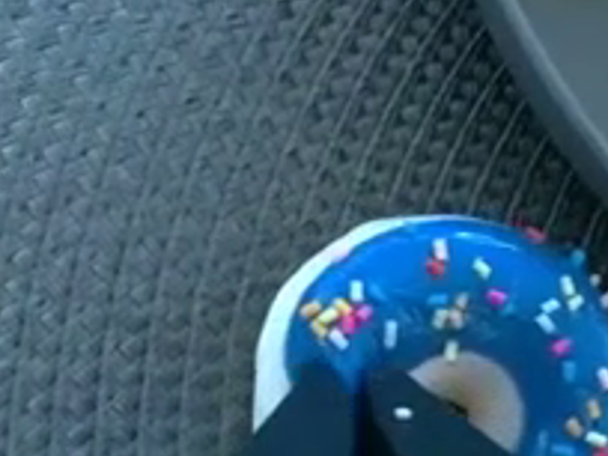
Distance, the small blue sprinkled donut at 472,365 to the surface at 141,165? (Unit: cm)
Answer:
From the small blue sprinkled donut at 472,365 to the surface at 141,165 it is 4.9 centimeters.
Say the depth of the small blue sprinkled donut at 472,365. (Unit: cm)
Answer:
The camera sees the small blue sprinkled donut at 472,365 at a depth of 11.2 centimeters.
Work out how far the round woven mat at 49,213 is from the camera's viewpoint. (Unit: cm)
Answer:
From the viewpoint of this photo, the round woven mat at 49,213 is 12.2 centimeters away.
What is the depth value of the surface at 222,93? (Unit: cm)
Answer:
In this image, the depth of the surface at 222,93 is roughly 13.0 centimeters.
